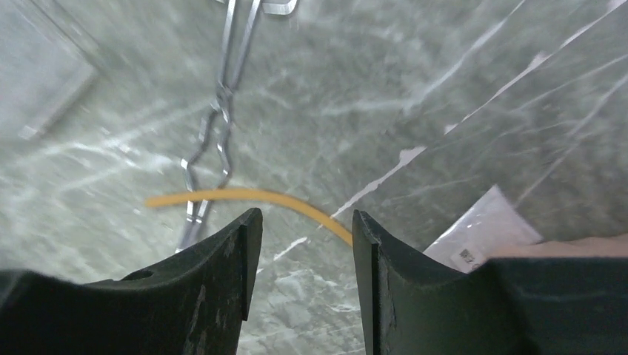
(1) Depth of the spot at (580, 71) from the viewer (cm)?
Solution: 24.1 cm
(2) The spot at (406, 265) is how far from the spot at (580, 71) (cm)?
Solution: 26.0 cm
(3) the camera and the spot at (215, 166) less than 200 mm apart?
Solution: no
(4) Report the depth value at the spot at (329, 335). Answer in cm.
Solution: 24.9 cm
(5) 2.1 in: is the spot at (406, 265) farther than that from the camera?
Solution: yes
